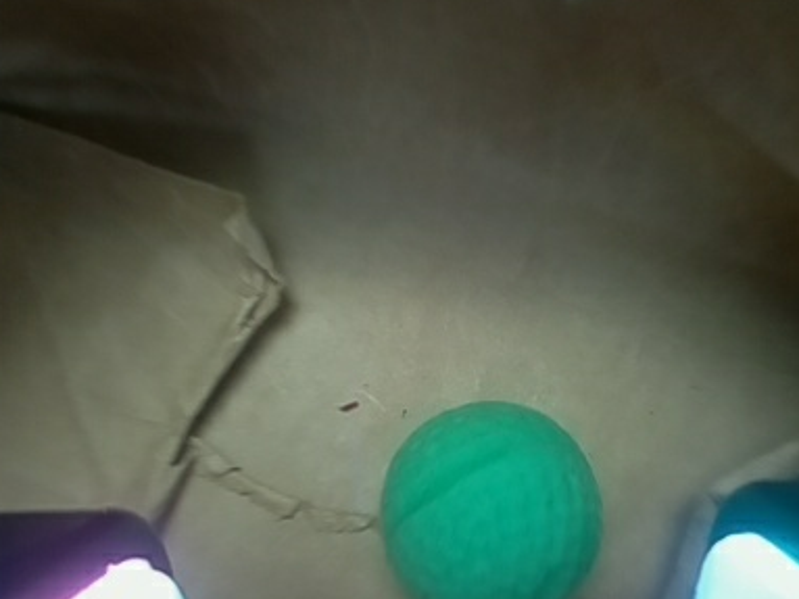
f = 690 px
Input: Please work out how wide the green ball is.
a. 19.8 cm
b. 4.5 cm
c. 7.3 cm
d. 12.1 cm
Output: b. 4.5 cm
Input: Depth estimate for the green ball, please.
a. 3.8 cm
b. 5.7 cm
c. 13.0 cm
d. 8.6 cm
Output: c. 13.0 cm
